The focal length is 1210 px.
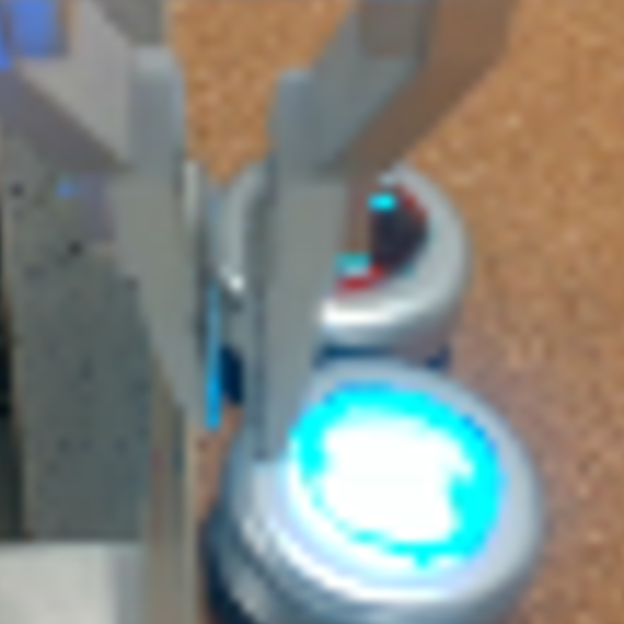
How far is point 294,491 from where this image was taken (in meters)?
0.24

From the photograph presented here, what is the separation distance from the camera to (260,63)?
407 mm

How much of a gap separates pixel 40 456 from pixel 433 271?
0.97 metres

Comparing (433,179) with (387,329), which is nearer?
(387,329)

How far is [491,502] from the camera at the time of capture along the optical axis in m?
0.25

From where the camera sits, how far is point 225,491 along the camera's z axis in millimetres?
254

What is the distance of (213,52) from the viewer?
0.41 metres

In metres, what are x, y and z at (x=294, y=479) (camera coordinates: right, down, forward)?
(-0.004, 0.034, 0.246)

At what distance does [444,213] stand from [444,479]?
0.08m

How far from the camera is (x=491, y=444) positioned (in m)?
0.26

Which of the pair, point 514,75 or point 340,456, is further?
point 514,75

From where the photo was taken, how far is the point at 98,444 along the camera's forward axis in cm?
121.4

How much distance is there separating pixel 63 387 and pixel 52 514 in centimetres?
13.8

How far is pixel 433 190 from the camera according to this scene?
31.3cm

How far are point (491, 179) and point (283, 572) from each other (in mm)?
178

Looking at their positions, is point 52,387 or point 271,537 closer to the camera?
point 271,537

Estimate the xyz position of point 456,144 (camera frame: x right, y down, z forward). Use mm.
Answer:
(45, -53, 388)

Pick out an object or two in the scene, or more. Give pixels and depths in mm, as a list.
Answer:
- lit lamp [375,491]: 244 mm
